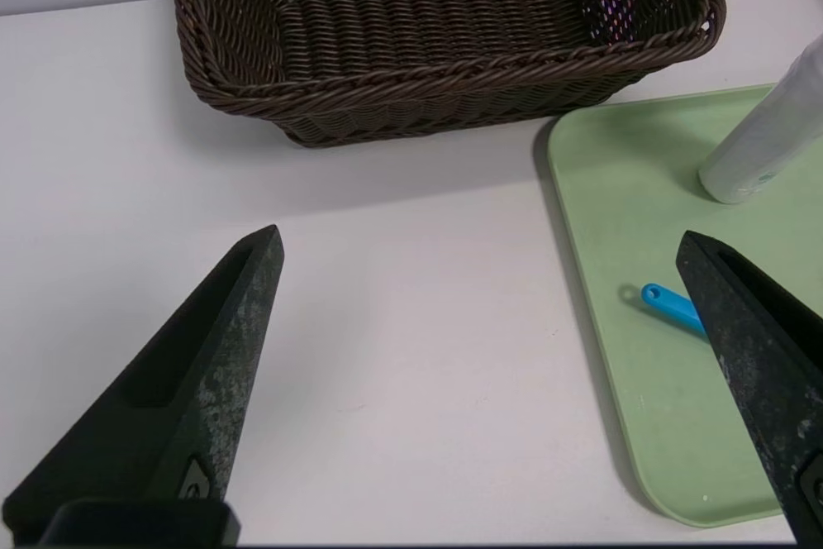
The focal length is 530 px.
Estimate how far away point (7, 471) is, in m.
0.297
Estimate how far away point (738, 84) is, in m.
0.401
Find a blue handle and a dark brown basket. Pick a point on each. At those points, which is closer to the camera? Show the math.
Blue handle: at (659, 298), depth ≈ 31.5 cm
Dark brown basket: at (355, 50), depth ≈ 39.4 cm
Comparison: 31.5 < 39.4
Closer: blue handle
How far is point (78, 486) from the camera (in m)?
0.062
